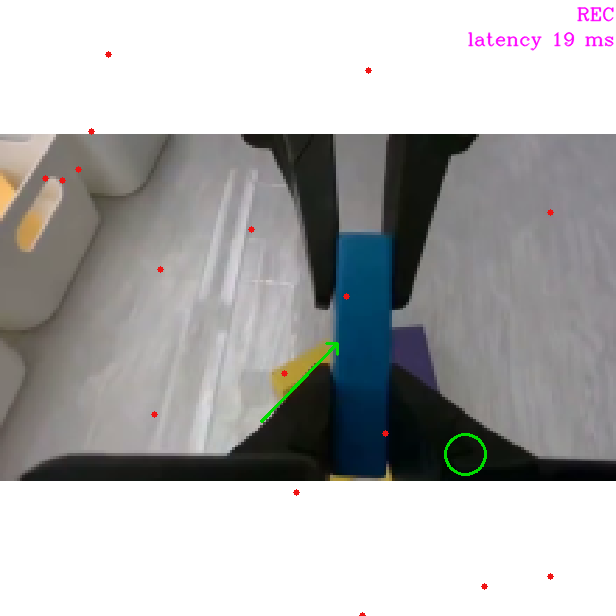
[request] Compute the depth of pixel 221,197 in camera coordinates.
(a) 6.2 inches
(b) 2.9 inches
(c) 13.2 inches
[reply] (c) 13.2 inches
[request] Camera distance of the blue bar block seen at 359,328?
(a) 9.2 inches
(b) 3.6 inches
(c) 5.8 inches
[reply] (b) 3.6 inches
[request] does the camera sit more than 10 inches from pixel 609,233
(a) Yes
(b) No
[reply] (a) Yes
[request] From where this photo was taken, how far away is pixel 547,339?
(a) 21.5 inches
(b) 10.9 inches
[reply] (b) 10.9 inches
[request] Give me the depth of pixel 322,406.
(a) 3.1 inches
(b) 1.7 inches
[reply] (a) 3.1 inches
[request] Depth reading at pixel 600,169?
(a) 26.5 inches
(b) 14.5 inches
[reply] (b) 14.5 inches
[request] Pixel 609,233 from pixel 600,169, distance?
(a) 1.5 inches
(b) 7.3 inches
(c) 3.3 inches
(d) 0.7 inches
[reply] (c) 3.3 inches
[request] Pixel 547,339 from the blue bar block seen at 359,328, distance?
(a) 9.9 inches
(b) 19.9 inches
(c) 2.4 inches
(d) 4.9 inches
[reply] (a) 9.9 inches
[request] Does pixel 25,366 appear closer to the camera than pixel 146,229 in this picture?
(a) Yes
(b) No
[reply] (a) Yes
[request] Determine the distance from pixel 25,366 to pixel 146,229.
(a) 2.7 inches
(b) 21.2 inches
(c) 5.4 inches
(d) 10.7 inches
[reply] (c) 5.4 inches
